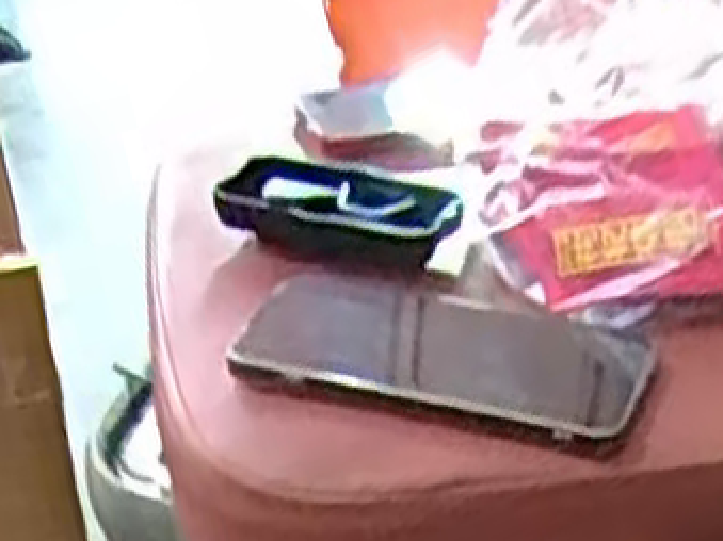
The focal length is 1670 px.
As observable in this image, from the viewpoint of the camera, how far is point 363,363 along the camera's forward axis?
0.682 meters

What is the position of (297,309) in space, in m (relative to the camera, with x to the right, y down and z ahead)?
(-0.027, 0.017, 0.713)

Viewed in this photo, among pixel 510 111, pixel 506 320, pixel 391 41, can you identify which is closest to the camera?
pixel 506 320

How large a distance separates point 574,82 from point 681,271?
0.114 meters

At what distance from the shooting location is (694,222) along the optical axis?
0.706 m

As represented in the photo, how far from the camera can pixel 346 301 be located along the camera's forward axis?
71.7 cm

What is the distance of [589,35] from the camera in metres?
0.778

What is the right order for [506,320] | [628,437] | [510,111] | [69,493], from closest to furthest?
1. [628,437]
2. [506,320]
3. [510,111]
4. [69,493]

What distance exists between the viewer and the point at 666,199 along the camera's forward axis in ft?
2.346

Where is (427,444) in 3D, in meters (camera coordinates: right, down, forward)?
(0.025, 0.067, 0.637)

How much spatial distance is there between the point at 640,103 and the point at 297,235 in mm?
161

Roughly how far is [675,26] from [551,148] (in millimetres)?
76

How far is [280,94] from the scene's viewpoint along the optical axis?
113.18 inches

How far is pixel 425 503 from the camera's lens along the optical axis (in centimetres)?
61.9

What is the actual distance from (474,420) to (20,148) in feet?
5.807

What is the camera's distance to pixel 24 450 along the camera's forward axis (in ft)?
3.250

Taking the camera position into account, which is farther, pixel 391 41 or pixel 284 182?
pixel 391 41

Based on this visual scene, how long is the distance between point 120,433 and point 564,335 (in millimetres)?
728

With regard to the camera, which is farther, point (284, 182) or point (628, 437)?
point (284, 182)

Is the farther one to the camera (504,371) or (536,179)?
(536,179)

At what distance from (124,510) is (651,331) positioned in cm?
65.6

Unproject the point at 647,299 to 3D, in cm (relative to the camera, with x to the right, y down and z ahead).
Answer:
(12.1, 1.2, 70.6)

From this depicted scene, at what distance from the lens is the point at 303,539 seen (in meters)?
0.615
